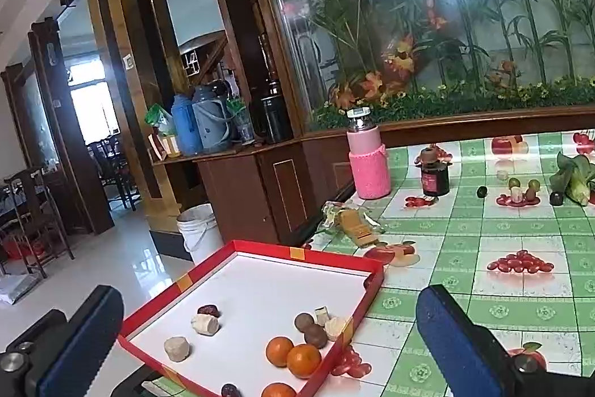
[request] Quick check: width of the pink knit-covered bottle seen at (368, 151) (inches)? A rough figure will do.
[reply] 3 inches
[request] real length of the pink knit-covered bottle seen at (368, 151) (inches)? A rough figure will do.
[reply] 7 inches
